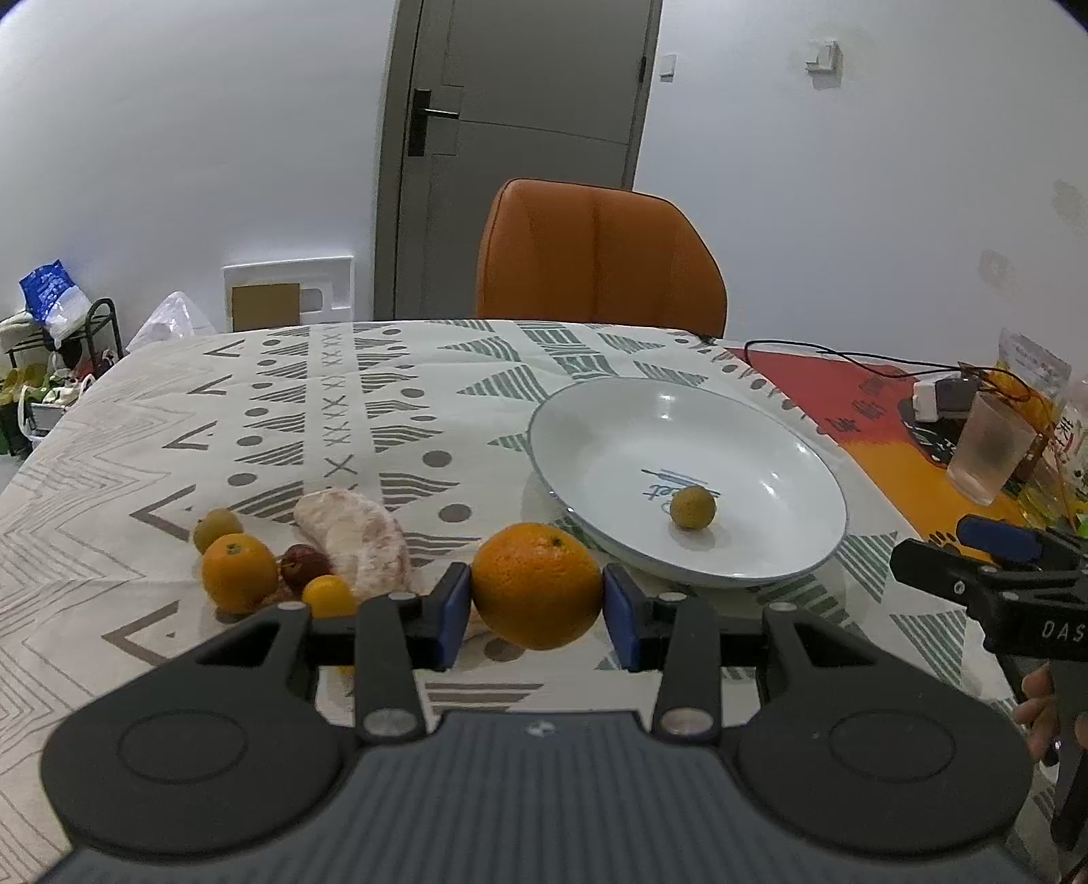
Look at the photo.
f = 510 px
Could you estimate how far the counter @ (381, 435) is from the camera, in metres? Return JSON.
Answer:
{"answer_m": 0.320}
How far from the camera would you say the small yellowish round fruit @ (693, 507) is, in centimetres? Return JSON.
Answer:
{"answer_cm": 28.1}
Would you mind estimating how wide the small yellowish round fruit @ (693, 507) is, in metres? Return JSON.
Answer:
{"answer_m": 0.029}
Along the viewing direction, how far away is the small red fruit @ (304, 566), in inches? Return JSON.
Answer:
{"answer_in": 8.4}
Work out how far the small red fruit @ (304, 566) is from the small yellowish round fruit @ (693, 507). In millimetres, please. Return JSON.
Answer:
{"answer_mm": 210}
